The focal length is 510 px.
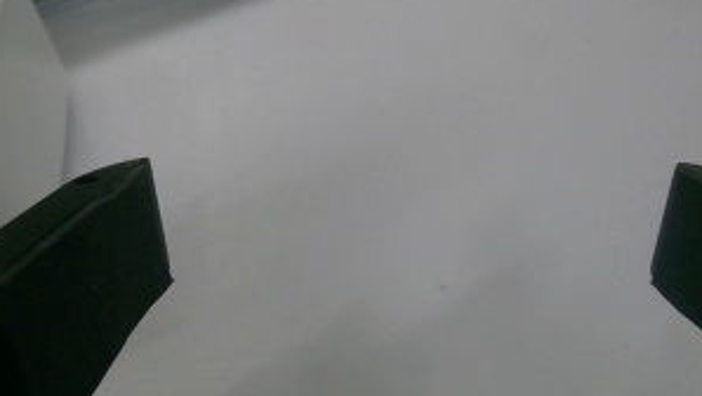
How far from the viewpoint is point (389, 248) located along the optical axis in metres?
0.155

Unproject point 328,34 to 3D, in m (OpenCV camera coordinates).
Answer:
(-0.009, -0.070, 0.219)

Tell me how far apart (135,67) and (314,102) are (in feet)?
0.240

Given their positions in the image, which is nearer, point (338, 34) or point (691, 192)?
point (691, 192)

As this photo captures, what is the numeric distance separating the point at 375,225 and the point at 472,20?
122mm

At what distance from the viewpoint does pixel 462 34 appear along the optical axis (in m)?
0.222

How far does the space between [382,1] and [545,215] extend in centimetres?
13.1

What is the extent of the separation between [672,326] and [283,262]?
0.113m

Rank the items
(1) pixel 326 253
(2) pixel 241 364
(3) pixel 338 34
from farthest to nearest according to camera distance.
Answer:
(3) pixel 338 34 → (1) pixel 326 253 → (2) pixel 241 364

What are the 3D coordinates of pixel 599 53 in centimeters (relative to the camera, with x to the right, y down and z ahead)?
(10.9, -6.3, 21.7)

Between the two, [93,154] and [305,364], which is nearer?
[305,364]

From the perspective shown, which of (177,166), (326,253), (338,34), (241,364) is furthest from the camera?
(338,34)

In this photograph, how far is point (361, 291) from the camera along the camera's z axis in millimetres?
146

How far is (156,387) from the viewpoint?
0.129 metres

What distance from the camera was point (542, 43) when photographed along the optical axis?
219 millimetres

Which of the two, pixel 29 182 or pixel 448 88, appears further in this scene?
pixel 448 88

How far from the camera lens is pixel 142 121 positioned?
0.186m

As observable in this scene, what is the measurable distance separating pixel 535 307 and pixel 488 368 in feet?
0.079

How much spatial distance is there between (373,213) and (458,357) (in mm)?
51

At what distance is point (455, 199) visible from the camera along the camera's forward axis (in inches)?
6.58

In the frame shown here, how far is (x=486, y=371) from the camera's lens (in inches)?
5.23

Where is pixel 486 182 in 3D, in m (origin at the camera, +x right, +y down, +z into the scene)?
(0.046, -0.005, 0.171)

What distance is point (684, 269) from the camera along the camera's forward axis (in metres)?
0.083
